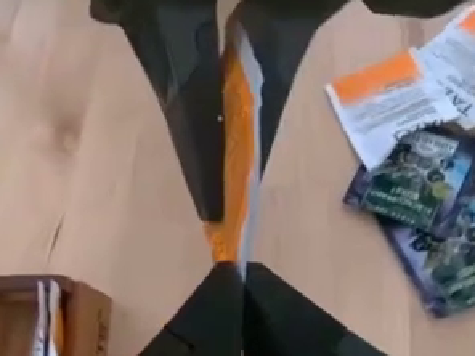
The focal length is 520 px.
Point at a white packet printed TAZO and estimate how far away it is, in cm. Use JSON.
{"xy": [390, 101], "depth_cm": 34.7}
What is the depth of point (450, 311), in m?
0.293
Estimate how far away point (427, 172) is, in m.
0.320
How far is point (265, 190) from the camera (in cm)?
35.2
